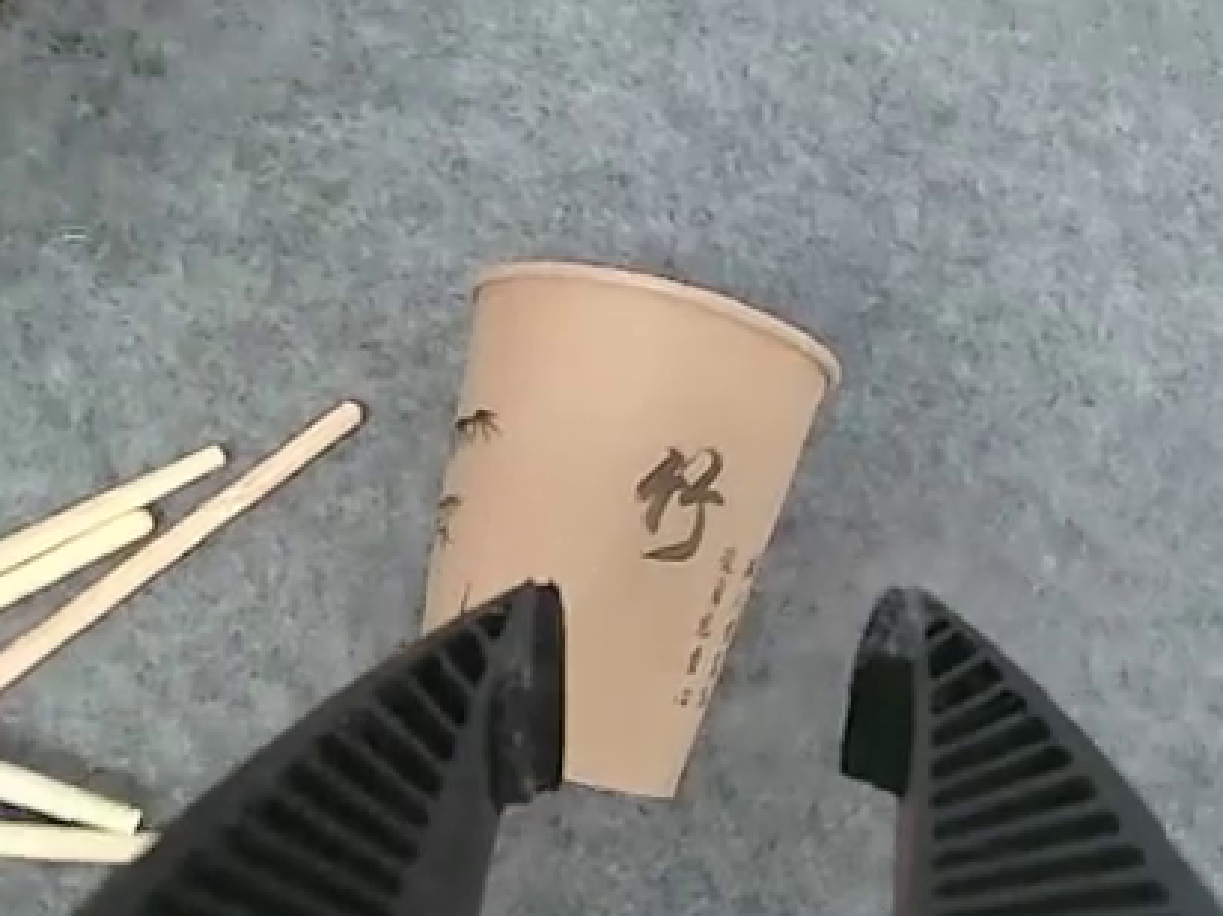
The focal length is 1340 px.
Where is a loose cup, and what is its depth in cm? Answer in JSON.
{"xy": [629, 515], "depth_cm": 23.7}
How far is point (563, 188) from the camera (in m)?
0.312
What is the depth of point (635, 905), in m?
0.281
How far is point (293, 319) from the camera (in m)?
0.284
